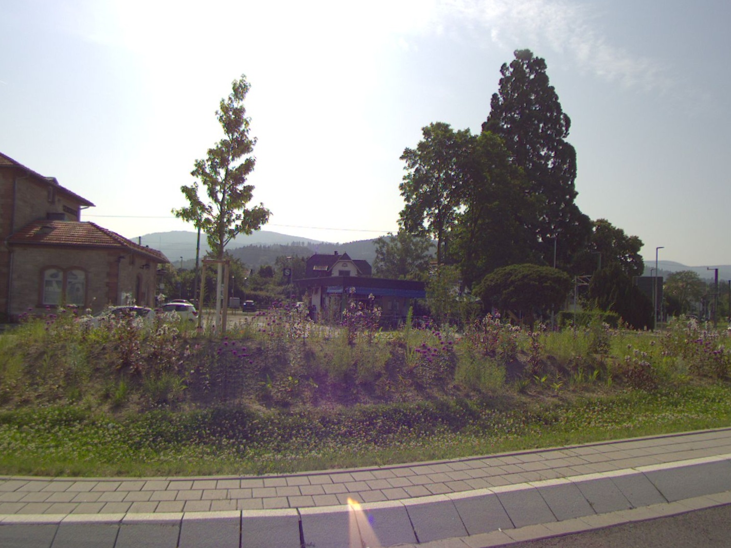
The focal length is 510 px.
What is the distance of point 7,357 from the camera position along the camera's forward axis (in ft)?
21.8

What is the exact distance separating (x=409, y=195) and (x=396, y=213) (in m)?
2.03

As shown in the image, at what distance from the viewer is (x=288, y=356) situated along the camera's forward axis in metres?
6.95

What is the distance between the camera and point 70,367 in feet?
21.7

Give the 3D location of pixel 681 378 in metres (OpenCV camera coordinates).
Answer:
(5.18, 1.66, 8.77)

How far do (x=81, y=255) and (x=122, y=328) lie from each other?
77.3ft

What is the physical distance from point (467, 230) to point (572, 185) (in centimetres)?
1554

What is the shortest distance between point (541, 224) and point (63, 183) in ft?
151

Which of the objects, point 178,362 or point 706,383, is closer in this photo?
point 178,362

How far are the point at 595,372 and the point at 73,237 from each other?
2784 centimetres

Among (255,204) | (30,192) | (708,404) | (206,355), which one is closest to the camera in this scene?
(206,355)

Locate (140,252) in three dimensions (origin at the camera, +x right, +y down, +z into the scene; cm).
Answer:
(-1526, -143, 3320)

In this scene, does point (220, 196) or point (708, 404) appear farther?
point (220, 196)

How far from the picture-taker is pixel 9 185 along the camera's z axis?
1082 inches

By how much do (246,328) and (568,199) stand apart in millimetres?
52503

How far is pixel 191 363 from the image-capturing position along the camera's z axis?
6.68 metres

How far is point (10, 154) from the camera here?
89.3 ft

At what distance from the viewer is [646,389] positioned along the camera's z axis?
7.99 metres

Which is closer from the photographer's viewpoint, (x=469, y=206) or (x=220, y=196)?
(x=220, y=196)

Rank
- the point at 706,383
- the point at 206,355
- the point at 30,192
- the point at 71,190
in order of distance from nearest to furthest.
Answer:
the point at 206,355, the point at 706,383, the point at 30,192, the point at 71,190

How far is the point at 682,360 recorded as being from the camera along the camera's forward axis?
31.4 ft

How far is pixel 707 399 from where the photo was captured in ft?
25.4

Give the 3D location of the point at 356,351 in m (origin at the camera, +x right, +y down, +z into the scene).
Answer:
(-0.15, 1.07, 7.29)
